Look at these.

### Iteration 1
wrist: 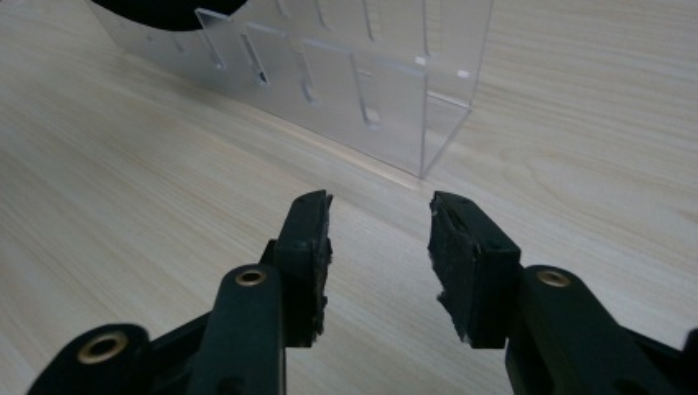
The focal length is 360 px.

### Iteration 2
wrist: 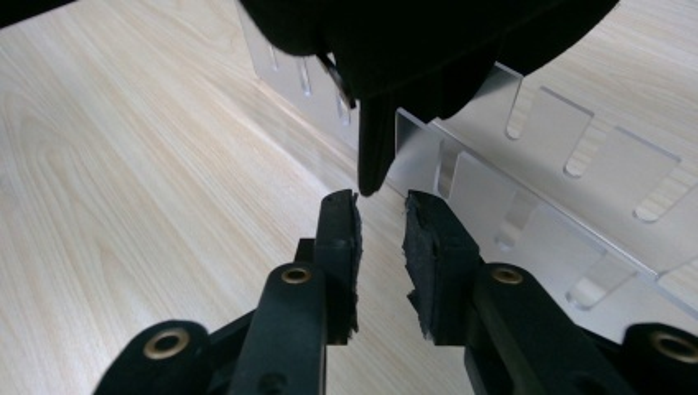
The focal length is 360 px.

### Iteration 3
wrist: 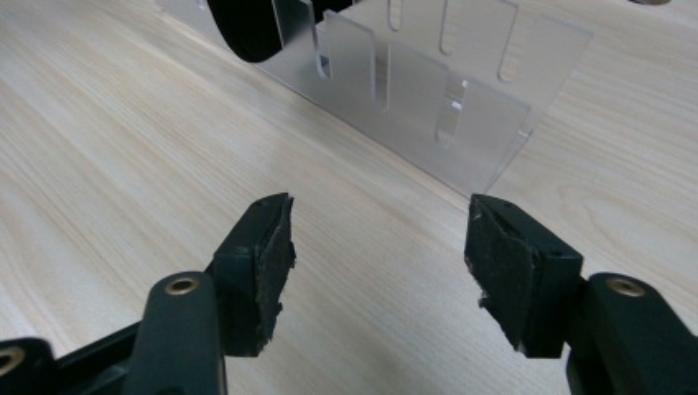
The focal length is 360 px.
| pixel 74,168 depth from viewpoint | 0.200 meters. |
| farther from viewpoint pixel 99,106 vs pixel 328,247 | Pixel 99,106. |
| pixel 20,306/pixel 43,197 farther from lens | Pixel 43,197. |
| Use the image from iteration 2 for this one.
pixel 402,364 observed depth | 0.173 meters. |
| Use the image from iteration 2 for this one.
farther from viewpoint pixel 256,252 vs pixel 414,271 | Pixel 256,252. |
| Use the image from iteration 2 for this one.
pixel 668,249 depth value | 0.178 meters. |
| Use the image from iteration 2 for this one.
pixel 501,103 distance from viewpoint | 0.204 meters. |
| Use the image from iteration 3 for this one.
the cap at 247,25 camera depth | 0.183 meters. |
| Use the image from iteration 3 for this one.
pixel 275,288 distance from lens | 0.083 meters. |
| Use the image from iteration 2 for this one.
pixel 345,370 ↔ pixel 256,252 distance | 0.082 meters. |
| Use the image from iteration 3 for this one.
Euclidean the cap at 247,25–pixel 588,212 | 0.202 meters. |
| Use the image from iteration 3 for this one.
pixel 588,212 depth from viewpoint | 0.186 meters. |
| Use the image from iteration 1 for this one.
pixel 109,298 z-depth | 0.176 meters. |
